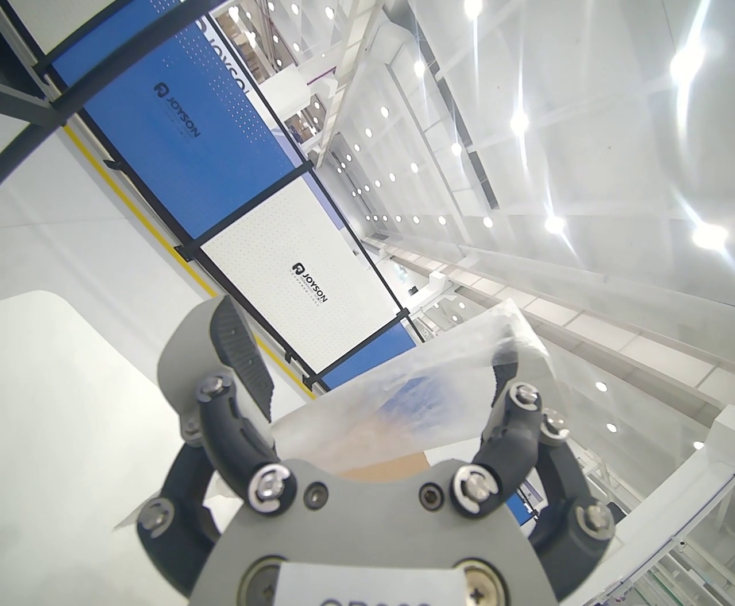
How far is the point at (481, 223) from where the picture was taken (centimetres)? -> 1060cm
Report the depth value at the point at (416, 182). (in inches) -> 478in
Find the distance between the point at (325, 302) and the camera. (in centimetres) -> 238cm
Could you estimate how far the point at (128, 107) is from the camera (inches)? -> 65in
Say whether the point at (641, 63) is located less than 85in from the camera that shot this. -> No
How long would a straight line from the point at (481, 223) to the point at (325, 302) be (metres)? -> 9.88m
